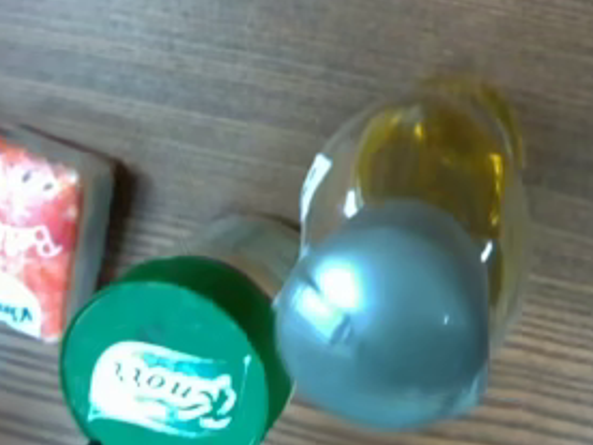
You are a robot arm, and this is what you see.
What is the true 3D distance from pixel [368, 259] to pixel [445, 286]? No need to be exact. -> 0.01 m
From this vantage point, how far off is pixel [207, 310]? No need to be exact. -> 0.20 m
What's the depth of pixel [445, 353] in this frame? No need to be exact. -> 0.09 m
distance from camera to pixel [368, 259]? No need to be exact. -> 0.09 m
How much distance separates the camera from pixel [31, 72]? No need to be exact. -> 0.29 m
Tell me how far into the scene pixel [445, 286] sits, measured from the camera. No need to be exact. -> 0.09 m
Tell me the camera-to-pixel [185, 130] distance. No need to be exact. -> 0.27 m
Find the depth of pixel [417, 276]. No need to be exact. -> 0.09 m
